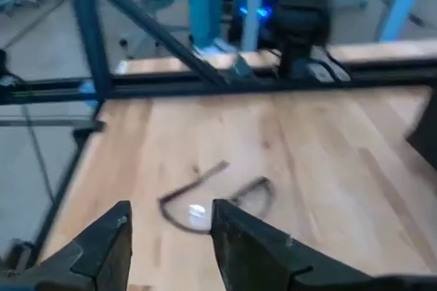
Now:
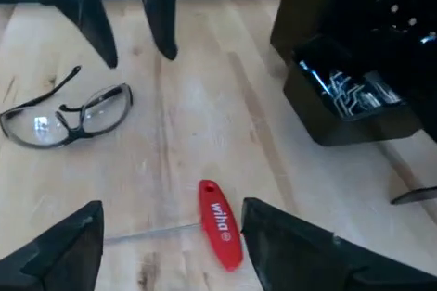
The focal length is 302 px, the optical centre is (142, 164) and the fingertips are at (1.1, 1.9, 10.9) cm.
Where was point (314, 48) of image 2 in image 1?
out of view
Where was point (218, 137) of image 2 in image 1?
[367, 236]
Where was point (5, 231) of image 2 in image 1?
out of view
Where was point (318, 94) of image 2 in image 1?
out of view
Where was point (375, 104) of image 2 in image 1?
out of view
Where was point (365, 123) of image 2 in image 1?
out of view
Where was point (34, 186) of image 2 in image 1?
[197, 267]
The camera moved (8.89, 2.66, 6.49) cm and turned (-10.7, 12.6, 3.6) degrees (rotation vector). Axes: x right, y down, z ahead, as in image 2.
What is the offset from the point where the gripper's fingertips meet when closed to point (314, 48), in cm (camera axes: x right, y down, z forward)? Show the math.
Same point in image 1: out of view, so can't triangulate
Depth ≈ 28.5 cm
Right of the camera = (x - centre x) * depth / focal length = (314 - 142) * 28.5 / 302 = 16.2 cm
Down from the camera = (y - centre y) * depth / focal length = (48 - 164) * 28.5 / 302 = -10.9 cm
Offset = (right, down, depth) - fingertips = (16.2, -10.9, 28.5) - (1.1, 1.9, 10.9) = (15.1, -12.8, 17.6) cm
Between the fingers? no
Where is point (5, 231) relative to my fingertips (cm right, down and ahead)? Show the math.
Same point in image 1: out of view, so can't triangulate
Depth ≈ 25.0 cm
Right of the camera ≈ -11.5 cm
Down from the camera ≈ 5.6 cm
Offset = (right, down, depth) - fingertips = (-11.5, 5.6, 25.0) - (1.1, 1.9, 10.9) = (-12.6, 3.7, 14.1) cm
Between the fingers? no
